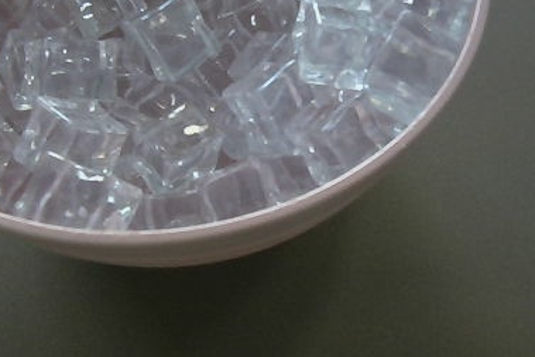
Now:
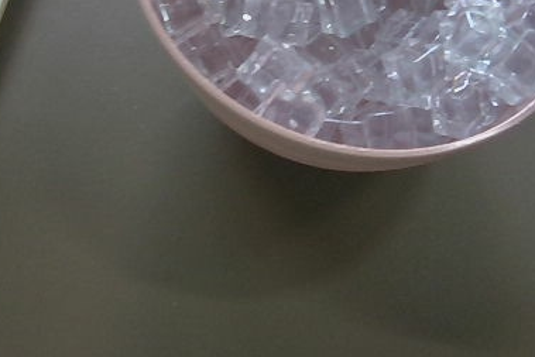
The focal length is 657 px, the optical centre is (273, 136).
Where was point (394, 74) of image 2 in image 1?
moved
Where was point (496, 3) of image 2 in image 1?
moved
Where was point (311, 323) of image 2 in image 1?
out of view
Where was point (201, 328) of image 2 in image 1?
out of view
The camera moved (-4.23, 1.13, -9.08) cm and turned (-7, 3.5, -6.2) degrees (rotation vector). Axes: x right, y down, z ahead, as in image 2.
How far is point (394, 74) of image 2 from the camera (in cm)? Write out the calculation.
Same point in image 1: it moved, so can't triangulate
Estimated depth ~ 27.5 cm
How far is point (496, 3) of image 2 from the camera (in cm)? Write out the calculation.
Same point in image 1: it moved, so can't triangulate
Estimated depth ~ 28.0 cm
